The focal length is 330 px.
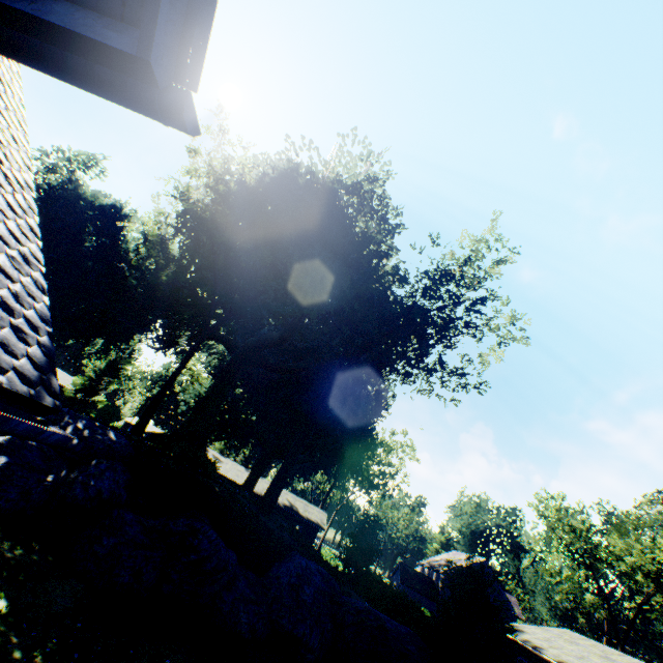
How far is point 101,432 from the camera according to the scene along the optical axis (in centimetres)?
1390

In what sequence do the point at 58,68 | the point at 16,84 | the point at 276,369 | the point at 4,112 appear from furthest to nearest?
the point at 276,369 → the point at 16,84 → the point at 4,112 → the point at 58,68

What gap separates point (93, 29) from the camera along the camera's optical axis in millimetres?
2025

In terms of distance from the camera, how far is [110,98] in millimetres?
2293

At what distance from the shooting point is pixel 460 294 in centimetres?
1739

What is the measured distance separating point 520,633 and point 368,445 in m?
23.5

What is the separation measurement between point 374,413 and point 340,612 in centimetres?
2679

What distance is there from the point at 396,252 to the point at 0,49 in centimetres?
2712

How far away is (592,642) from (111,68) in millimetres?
37972

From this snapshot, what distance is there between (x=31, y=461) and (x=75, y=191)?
36783 millimetres

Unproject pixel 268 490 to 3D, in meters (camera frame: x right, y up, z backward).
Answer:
(-3.09, -7.84, -16.34)

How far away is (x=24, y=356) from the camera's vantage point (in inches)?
92.1

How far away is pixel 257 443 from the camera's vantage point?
155 feet

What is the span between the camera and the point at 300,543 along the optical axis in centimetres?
1560

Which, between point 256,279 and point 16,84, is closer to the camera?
point 16,84

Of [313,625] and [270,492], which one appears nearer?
[313,625]

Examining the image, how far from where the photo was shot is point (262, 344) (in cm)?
3047

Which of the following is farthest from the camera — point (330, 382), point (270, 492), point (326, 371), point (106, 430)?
point (326, 371)

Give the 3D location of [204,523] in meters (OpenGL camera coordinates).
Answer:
(-4.40, -6.66, -11.49)

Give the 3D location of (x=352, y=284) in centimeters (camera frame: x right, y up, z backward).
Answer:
(160, 356, -2505)

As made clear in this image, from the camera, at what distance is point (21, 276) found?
268cm

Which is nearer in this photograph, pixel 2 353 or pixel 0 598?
pixel 2 353

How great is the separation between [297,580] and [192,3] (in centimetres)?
1529
